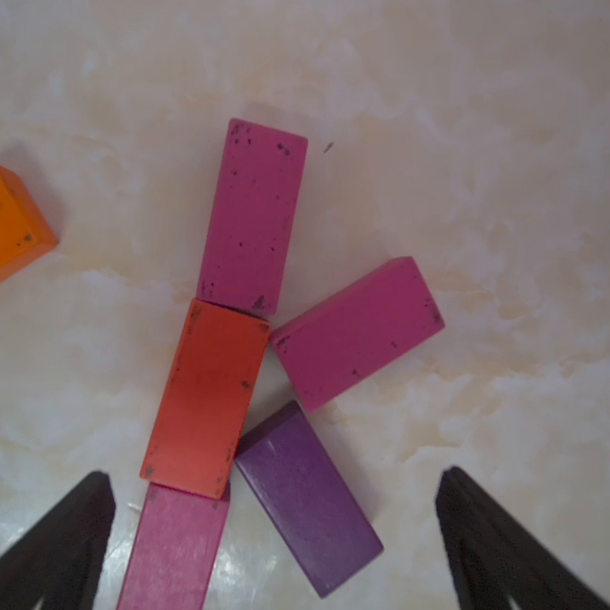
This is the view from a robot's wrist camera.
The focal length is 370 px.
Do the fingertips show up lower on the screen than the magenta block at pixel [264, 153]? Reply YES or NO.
YES
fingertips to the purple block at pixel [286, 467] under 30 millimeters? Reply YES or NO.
NO
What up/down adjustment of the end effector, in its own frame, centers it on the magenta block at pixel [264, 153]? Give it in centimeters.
6.7 up
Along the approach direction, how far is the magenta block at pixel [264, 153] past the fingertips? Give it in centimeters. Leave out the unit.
7.2
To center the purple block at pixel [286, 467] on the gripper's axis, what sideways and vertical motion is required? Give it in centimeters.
0.6 right, then 2.8 down
